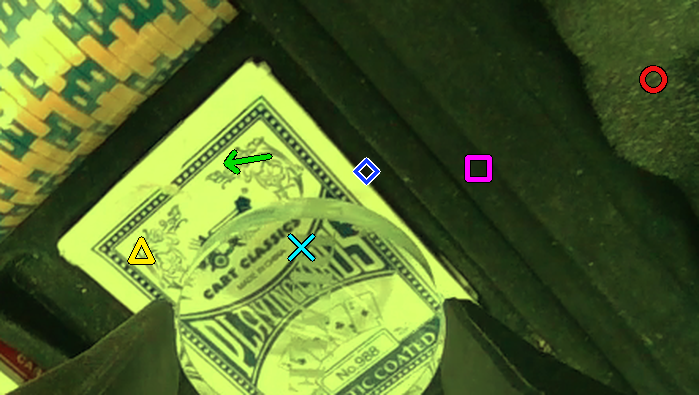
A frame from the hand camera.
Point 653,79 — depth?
It's about 13.3 cm away.
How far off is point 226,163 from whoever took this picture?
15.8 cm or so.
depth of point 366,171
Somewhere near 16.2 cm.
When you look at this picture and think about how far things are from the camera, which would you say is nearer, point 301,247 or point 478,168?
It's point 478,168.
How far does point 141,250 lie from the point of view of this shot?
Somewhere near 16.2 cm.
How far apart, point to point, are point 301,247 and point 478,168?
Just about 4.8 cm.
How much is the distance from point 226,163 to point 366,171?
Somewhere around 3.2 cm.
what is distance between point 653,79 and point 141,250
Straight line: 11.7 cm.
